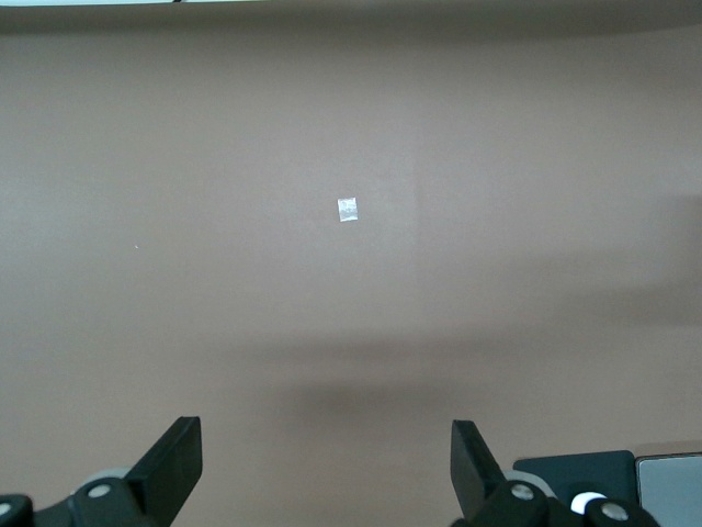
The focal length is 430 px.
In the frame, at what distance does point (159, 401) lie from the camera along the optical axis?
0.587 metres

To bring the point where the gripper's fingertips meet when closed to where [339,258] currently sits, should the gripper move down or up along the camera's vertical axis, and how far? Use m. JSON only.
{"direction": "up", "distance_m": 0.075}

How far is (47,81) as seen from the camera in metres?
0.579

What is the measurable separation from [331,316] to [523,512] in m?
0.484

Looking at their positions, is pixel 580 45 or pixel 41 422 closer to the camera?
pixel 580 45

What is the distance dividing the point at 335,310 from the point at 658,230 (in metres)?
0.444

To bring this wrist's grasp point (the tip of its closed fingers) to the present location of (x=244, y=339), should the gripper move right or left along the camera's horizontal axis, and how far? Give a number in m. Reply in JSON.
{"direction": "left", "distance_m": 0.141}

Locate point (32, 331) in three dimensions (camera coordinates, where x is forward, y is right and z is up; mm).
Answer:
(590, -452, -88)

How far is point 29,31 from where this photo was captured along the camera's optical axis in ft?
1.891

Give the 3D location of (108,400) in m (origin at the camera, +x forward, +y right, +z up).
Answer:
(0.590, -0.345, -0.184)

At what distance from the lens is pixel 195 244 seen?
0.579 metres

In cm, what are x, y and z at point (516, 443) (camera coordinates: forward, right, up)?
(57.5, 22.0, -23.7)

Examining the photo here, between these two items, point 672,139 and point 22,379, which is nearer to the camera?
point 672,139

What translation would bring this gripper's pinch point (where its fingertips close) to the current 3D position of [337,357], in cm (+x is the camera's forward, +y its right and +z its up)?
(41.4, -1.3, -5.9)

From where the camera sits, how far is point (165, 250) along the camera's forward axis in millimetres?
581

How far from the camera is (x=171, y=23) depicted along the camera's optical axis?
0.570 m

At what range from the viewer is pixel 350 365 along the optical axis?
0.578 metres

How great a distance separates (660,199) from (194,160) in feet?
2.054

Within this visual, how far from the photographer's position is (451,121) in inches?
22.20

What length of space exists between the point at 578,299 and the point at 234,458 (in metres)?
0.517

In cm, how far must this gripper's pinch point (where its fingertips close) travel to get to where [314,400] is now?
43.5

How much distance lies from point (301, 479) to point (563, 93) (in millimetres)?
629

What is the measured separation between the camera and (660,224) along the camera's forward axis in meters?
0.559

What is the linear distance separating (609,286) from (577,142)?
0.643ft
